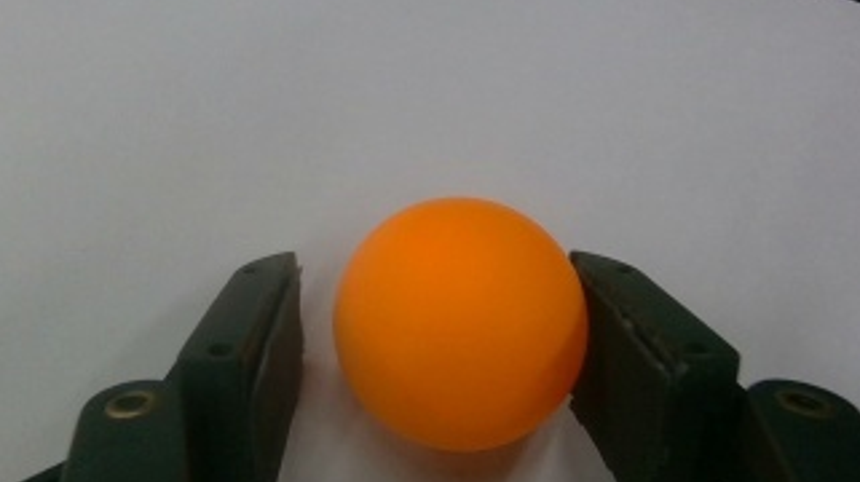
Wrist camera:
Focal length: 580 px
Give the depth of the orange ball relative to the camera. In cm, please.
Answer:
7.1 cm
the orange ball, width
In cm, please.
Answer:
3.3 cm
